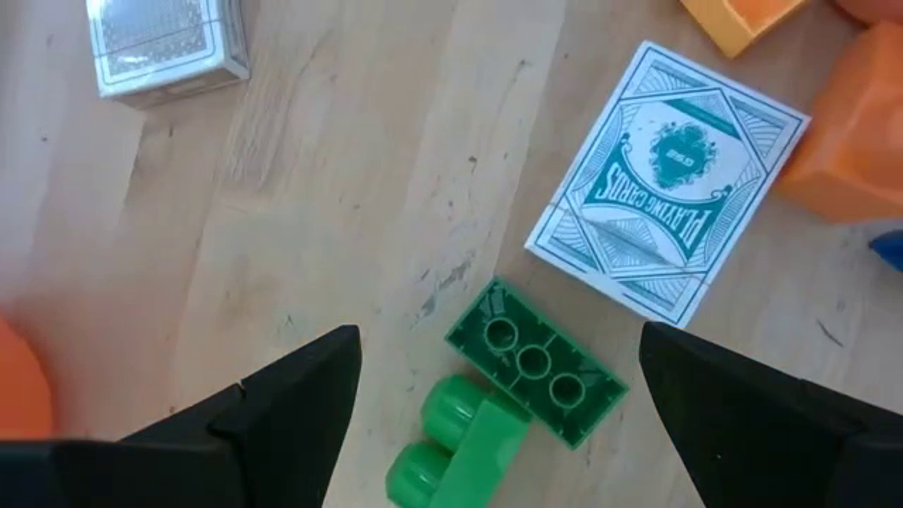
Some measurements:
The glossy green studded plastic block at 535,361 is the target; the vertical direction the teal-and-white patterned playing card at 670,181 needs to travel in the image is down.
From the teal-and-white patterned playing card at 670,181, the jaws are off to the left as seen in the photo.
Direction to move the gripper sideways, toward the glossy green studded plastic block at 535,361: right.
